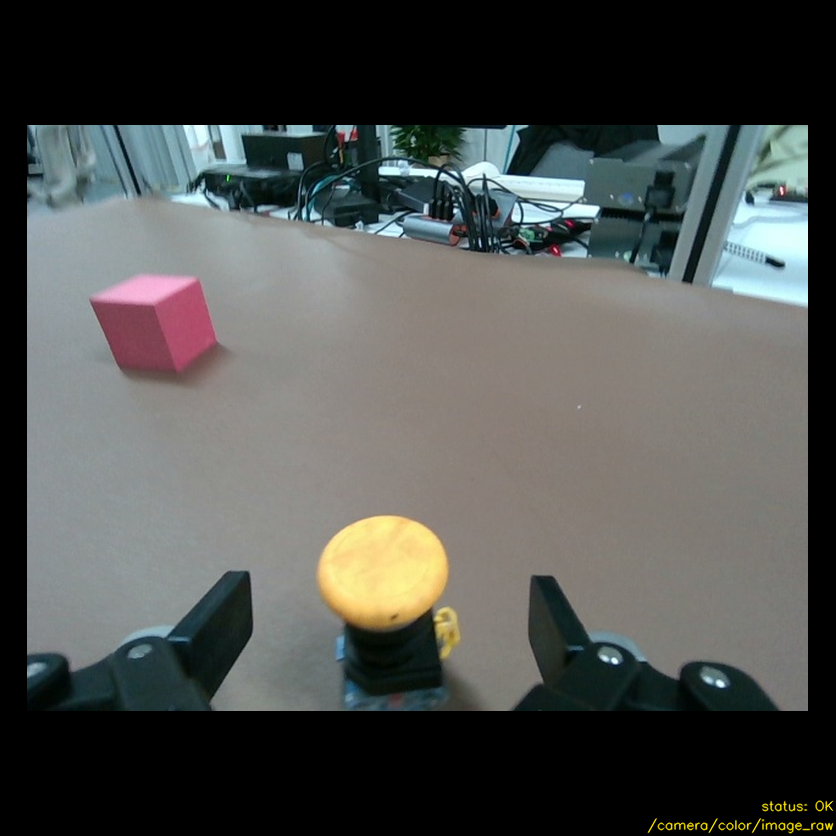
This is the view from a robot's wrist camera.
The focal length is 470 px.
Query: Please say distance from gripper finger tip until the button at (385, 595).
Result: ~3.9 cm
